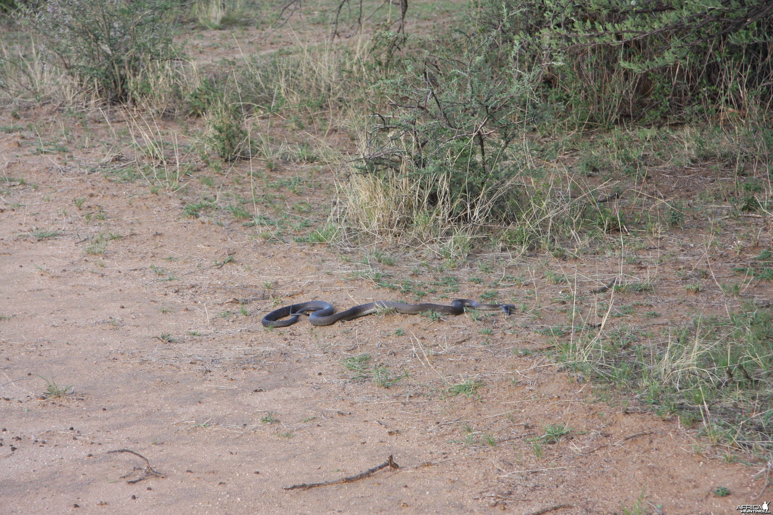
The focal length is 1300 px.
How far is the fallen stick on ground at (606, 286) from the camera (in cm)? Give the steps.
Opposite edges: (591, 292), (616, 278)
True size ≈ 20.4 cm
Size in the image = √((616 - 591)² + (292 - 278)²) = 29 px
Distance from the camera = focal length · true size / size in the image = 1300 · 20.4 / 29 = 914.5 cm
